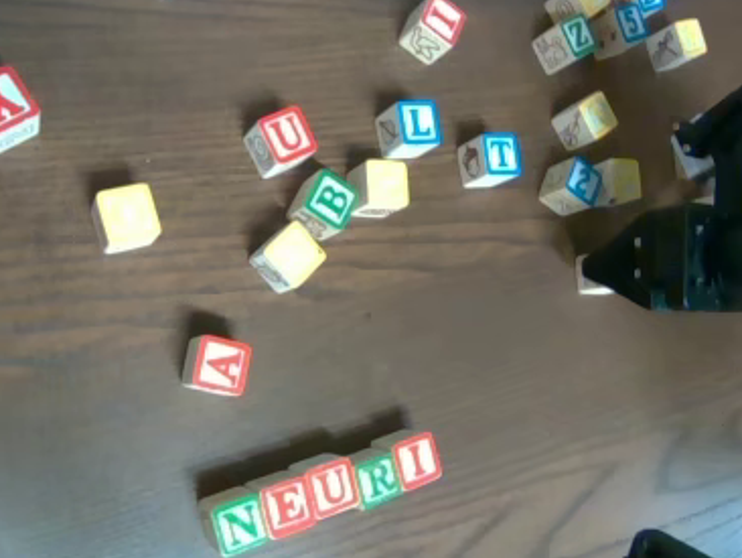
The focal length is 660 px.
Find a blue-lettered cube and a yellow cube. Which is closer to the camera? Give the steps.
Blue-lettered cube: at (408, 130), depth ≈ 43.5 cm
Yellow cube: at (124, 216), depth ≈ 36.4 cm
Comparison: 36.4 < 43.5
Closer: yellow cube
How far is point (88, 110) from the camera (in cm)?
39.0
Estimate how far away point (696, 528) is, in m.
0.552
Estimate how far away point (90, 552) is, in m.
0.372
